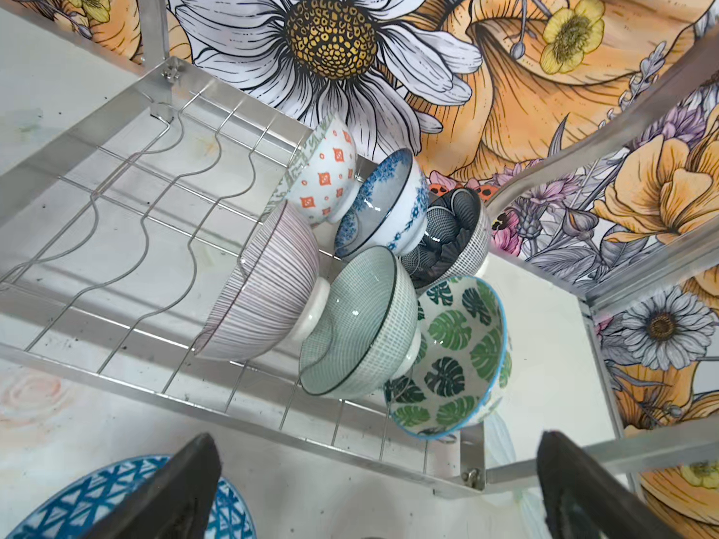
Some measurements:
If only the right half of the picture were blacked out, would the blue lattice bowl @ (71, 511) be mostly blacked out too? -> no
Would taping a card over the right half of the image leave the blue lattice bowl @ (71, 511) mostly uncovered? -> yes
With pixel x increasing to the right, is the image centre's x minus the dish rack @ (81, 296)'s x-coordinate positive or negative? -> positive
